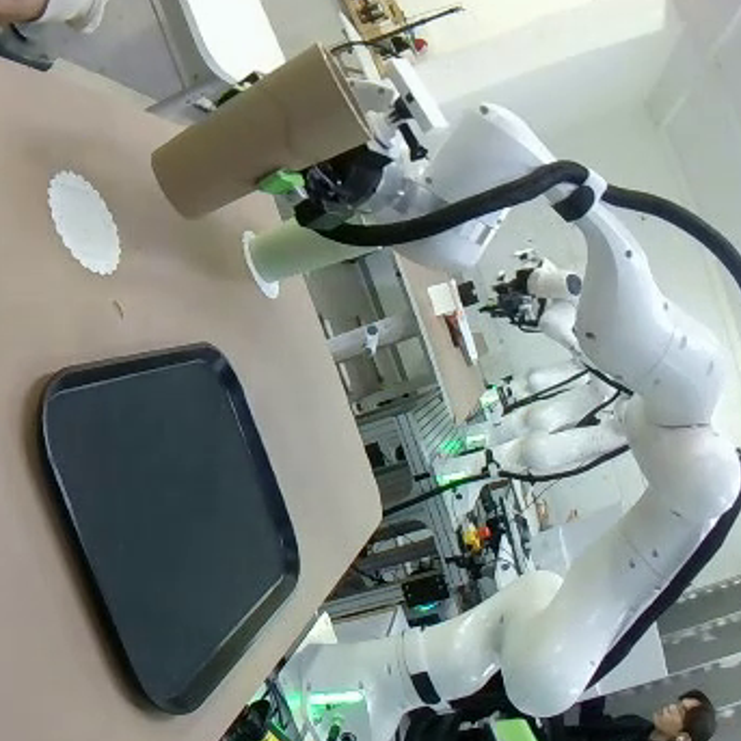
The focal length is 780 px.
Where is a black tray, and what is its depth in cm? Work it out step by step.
Pixel: (171, 502)
Edges: (118, 362), (232, 665)
Span in the image = √((232 − 118)² + (665 − 362)²) = 324 px
True span ≈ 26.4 cm
Distance from the camera = focal length × true span / span in the image = 780 × 26.4 / 324 = 63.6 cm
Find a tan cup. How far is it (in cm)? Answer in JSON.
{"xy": [297, 119], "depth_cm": 52.6}
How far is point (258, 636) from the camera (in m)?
0.68
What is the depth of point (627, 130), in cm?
428.3
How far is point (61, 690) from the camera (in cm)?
45.3
